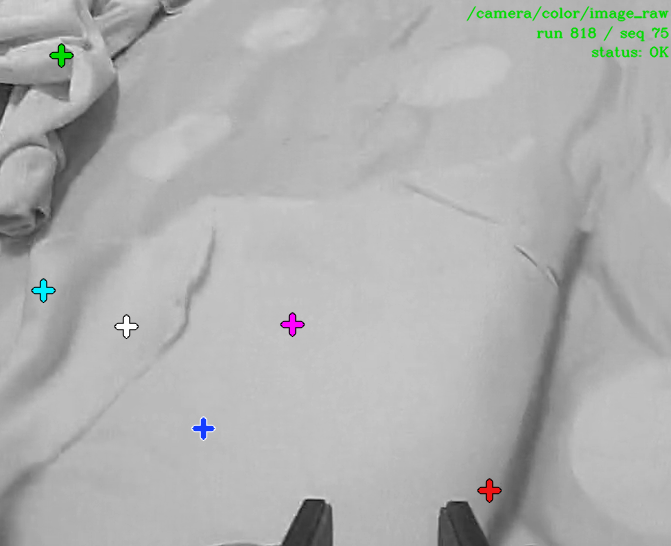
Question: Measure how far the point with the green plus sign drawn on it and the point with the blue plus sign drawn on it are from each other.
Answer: approx 382 millimeters

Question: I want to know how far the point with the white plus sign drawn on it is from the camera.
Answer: Approximately 300 millimeters.

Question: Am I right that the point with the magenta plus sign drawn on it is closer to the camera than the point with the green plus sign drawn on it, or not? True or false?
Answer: True

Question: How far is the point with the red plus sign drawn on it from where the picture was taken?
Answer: It's 215 millimeters away.

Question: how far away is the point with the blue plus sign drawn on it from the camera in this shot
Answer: Maybe 250 millimeters.

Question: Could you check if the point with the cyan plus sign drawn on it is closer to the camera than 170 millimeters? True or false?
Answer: False

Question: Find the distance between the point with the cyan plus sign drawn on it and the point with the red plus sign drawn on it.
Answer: 214 millimeters

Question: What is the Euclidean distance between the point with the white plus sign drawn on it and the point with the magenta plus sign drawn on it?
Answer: Best guess: 80 millimeters.

